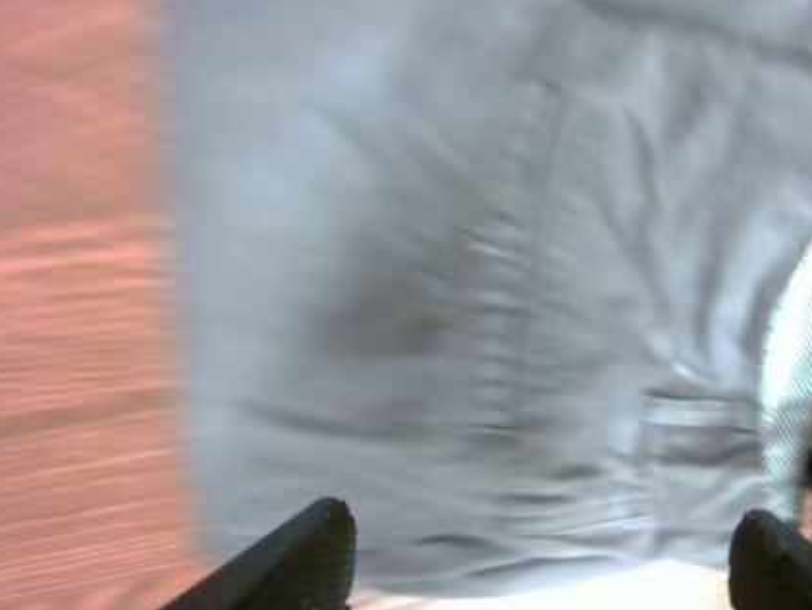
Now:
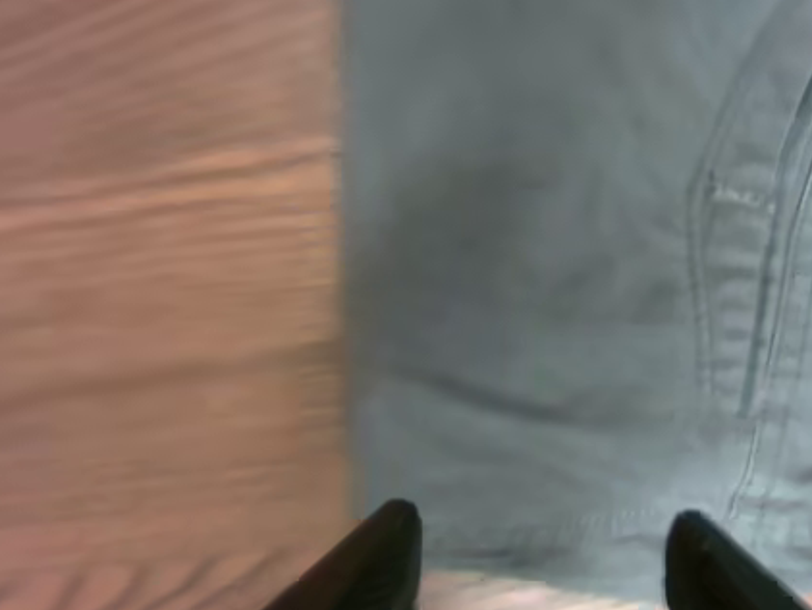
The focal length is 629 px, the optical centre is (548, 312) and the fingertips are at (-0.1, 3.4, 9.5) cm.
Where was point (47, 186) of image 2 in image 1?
out of view
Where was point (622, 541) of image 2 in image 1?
[424, 540]
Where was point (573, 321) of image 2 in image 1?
[364, 353]
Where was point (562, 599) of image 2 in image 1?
[380, 596]
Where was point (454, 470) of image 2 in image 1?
[284, 487]
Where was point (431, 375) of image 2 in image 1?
[255, 406]
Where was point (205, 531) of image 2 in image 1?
[66, 569]
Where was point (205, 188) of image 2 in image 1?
[57, 256]
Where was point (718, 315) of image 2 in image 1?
[479, 344]
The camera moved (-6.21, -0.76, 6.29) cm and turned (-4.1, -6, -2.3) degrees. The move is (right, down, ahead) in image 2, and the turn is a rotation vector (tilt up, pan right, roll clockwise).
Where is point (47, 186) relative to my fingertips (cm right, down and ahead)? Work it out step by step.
In image 1: out of view, so can't triangulate
Estimated depth ≈ 21.8 cm
Right of the camera ≈ -17.6 cm
Down from the camera ≈ -4.4 cm
Offset = (right, down, depth) − fingertips = (-17.6, -4.4, 21.8) − (-0.1, 3.4, 9.5) = (-17.5, -7.8, 12.3) cm
Would the fingertips close on that exact spot? no
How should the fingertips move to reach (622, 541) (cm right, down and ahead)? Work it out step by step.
In image 1: (424, 540)
Lens distortion: small
Without the rotation = (424, 540) rotated by (4.1, 6, 2.3) degrees = (486, 484)
Disparity in x = 486 − 622 = -136 px
Pixels from centre = 486 − 548 = -62 px
Depth = (focal length × move right − pixels from centre × move ahead) ÷ disparity = (629 × (-6.21) − (-62) × 6.29) ÷ (-136) = (-3906.09 − (-389.98)) ÷ (-136) = -3516.11 ÷ (-136) = 25.9 cm
Right of the camera = (x − centre x) × depth ÷ focal length = (622 − 548) × 25.9 ÷ 629 = 3.0 cm
Down from the camera = (y − centre y) × depth ÷ focal length = (541 − 312) × 25.9 ÷ 629 = 9.4 cm
Offset = (right, down, depth) − fingertips = (3.0, 9.4, 25.9) − (-0.1, 3.4, 9.5) = (3.1, 6.0, 16.4) cm
Would the fingertips close on that exact spot? no
